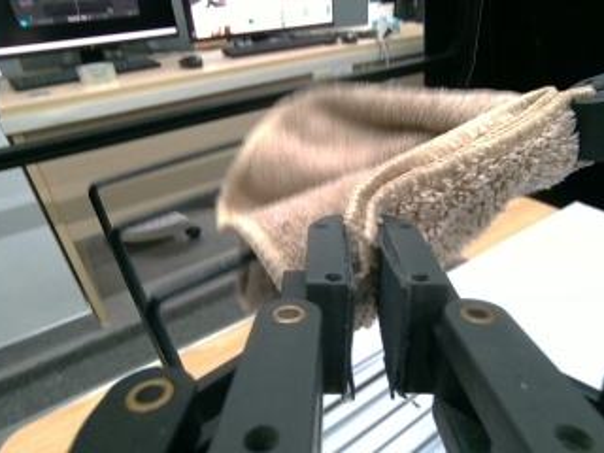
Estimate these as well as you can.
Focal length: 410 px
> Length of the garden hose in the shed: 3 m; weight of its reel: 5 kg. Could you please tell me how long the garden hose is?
The garden hose is 3 m long.
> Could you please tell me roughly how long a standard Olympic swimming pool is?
A standard Olympic swimming pool is 50 metres long.
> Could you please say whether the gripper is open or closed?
The gripper is closed, pinching the fabric between its fingers.
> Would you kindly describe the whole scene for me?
A black two-fingered gripper is holding a fluffy beige cloth in the foreground. Behind it are a black metal rack and a pale wooden surface with something white on it. In the background, a desk holds monitors, keyboards and a mouse.
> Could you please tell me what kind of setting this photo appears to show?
An office or lab workspace
> Let me know how far beyond the point at [550, 153] the point at [304, 110] sits along the viewing direction. A rough figure will do.
28 mm
